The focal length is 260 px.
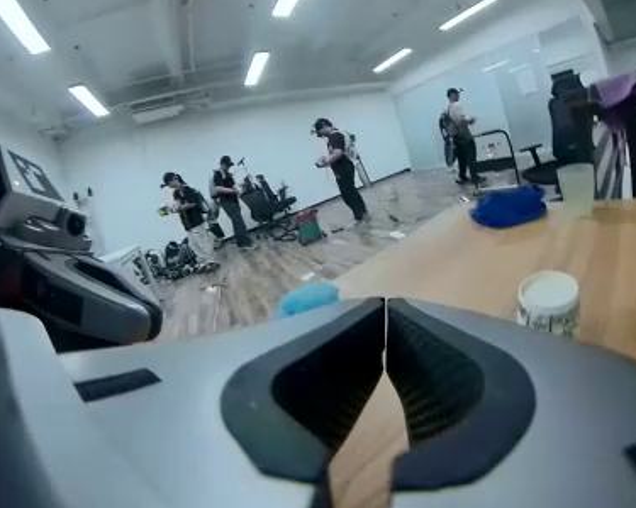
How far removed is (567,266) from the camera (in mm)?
279

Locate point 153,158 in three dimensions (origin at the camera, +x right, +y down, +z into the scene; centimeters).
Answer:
(-331.5, -163.9, 460.9)

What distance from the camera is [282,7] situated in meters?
1.928

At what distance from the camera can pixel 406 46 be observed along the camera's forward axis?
177.44 inches

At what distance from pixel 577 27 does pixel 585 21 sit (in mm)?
197

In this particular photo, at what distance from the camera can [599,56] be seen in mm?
1617

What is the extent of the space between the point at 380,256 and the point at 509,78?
525.3 cm

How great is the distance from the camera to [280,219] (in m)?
5.463

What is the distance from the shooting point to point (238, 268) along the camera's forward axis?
3.640m

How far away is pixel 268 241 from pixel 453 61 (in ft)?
17.279

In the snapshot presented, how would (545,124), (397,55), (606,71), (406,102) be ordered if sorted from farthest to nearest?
(406,102) → (397,55) → (545,124) → (606,71)

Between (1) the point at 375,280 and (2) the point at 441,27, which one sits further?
(2) the point at 441,27

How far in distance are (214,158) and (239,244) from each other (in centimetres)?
193.5

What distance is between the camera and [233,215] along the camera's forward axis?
14.177 ft

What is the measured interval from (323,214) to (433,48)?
4512 mm

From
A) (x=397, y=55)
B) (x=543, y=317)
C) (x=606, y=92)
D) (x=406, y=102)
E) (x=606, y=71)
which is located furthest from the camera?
(x=406, y=102)

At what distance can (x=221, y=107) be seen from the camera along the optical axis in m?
4.772

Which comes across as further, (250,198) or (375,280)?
(250,198)

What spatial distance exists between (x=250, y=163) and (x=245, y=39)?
2.465m

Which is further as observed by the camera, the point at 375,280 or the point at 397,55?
the point at 397,55

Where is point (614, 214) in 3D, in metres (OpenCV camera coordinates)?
(0.550, -0.028, 0.285)

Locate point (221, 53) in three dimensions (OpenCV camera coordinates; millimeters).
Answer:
(-1956, -3379, 3679)

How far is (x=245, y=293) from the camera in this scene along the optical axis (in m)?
2.747
